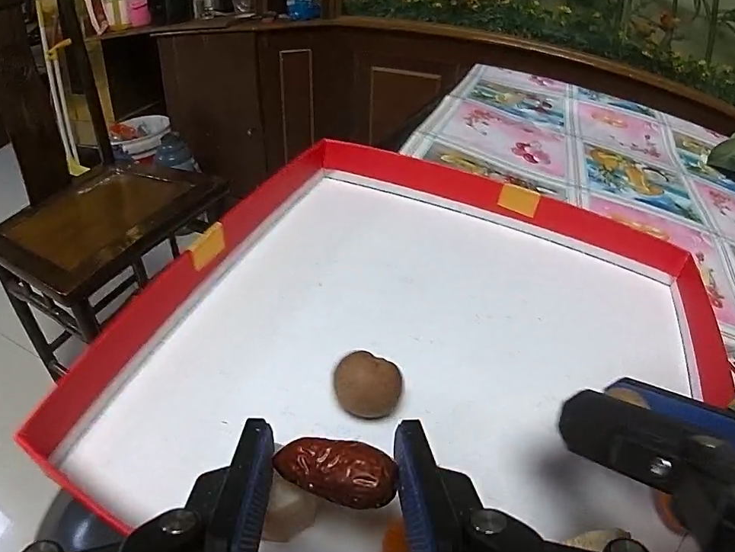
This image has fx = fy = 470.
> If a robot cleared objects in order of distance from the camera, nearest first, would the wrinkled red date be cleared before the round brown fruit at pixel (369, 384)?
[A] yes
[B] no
A
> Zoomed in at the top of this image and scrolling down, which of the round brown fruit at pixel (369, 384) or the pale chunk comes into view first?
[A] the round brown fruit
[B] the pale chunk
A
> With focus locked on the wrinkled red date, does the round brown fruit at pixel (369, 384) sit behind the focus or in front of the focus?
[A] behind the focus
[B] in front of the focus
A
